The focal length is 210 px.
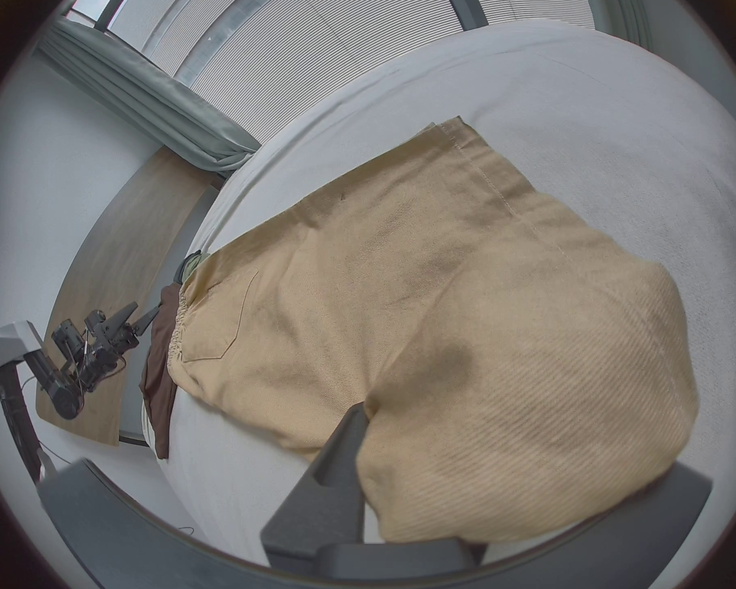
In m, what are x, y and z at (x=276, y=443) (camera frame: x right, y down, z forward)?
(-0.075, 0.121, 0.141)

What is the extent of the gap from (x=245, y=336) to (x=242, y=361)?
3.1 cm

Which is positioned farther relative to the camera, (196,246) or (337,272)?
(196,246)

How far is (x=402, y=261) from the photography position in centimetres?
14.4

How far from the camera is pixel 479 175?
12.4cm

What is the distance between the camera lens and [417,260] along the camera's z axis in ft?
0.447

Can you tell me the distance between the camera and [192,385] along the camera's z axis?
207 mm

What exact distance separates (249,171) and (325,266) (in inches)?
33.34

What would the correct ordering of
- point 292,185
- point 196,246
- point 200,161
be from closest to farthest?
1. point 292,185
2. point 196,246
3. point 200,161

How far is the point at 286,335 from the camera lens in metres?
0.179

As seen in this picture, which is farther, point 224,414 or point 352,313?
point 224,414

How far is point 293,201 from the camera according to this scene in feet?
0.954

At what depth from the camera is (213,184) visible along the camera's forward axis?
1.024 meters

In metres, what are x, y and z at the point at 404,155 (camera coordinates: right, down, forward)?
(0.032, -0.127, 0.169)

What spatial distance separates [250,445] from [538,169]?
32.7 cm

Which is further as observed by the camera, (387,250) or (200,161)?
(200,161)

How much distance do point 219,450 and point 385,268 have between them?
0.274 meters

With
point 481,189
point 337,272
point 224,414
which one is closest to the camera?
point 481,189

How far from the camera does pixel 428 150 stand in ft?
0.516

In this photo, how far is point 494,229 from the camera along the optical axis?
12.7 cm

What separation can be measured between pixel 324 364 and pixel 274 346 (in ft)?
0.215

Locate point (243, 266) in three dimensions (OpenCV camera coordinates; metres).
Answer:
(-0.170, -0.039, 0.261)

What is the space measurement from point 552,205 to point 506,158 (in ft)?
0.163
